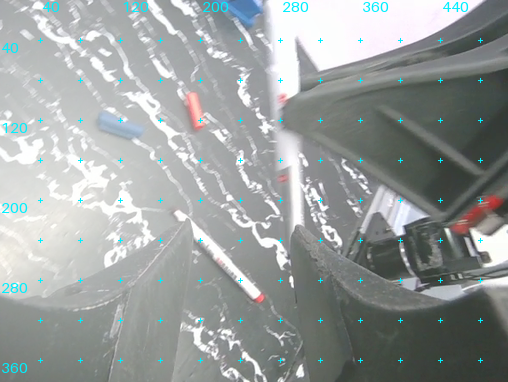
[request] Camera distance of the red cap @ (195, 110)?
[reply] ~381 mm
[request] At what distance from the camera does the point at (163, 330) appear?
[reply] ~104 mm
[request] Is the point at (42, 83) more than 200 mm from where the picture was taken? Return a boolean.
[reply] true
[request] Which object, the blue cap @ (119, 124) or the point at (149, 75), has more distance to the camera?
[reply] the point at (149, 75)
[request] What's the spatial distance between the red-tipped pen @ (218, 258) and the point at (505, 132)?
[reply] ~258 mm
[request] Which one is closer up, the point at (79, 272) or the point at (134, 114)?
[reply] the point at (79, 272)
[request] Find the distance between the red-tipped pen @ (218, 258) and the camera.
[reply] ~332 mm
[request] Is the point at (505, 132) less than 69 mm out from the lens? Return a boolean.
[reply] false
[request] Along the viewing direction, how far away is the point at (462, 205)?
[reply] ~136 mm
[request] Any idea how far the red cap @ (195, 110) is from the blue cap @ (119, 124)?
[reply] ~98 mm
